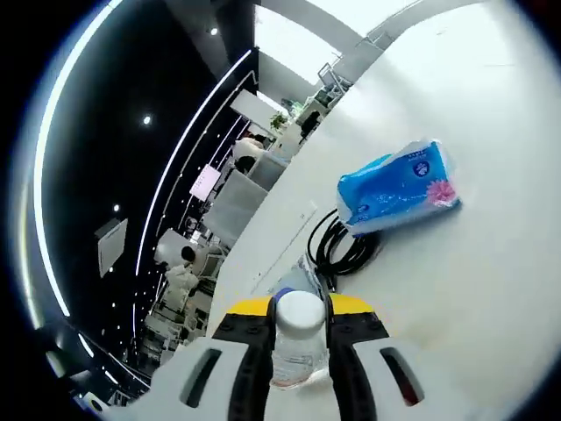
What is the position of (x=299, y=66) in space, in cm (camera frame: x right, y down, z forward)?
(6.1, -328.2, 315.8)

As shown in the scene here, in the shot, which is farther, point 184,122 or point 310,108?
point 184,122

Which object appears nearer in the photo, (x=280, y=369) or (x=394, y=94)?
(x=280, y=369)

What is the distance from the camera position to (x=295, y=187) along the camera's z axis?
696mm

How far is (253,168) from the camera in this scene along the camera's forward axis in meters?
1.749

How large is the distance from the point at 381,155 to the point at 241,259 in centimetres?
71.5

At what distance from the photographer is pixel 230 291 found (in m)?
0.684

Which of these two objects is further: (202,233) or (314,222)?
(202,233)

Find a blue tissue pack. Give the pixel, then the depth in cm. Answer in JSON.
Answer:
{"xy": [399, 187], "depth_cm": 18.8}

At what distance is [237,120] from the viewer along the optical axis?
4.918 meters

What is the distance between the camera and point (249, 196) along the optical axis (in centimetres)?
116.7

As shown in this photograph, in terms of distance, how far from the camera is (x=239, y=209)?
1.185 m

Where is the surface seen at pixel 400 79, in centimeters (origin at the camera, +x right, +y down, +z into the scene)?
(34.0, -44.3, 41.8)

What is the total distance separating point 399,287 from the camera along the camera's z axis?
0.171 m

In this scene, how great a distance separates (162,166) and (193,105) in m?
1.562

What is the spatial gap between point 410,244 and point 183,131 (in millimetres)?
4617

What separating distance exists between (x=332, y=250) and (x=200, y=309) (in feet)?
17.031

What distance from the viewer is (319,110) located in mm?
2753
